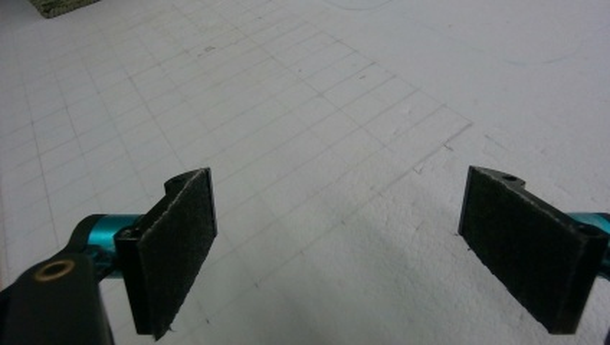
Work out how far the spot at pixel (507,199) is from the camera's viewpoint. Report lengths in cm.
Roughly 7.9cm from the viewpoint.
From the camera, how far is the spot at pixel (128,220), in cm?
The camera is 7.4cm from the spot at pixel (128,220).
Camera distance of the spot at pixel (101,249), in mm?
Somewhere near 69mm.
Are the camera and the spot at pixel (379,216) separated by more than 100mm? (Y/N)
Y
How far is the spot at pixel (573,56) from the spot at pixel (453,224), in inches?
That's roughly 6.0in.
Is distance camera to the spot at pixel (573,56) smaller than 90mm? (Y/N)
N
